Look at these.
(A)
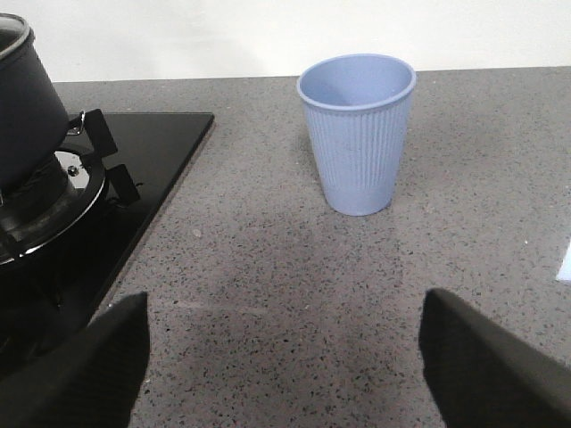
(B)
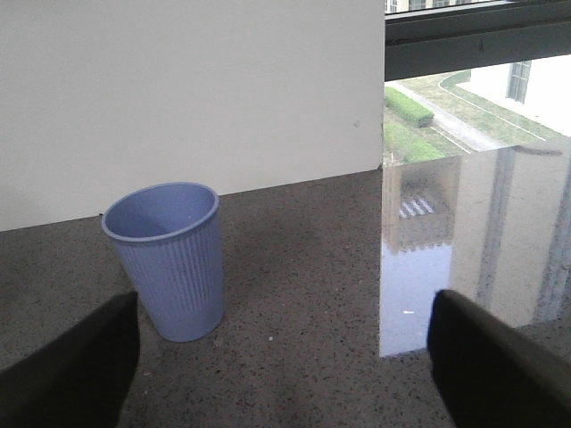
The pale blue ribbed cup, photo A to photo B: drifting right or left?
left
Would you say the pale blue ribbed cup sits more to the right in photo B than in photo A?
no
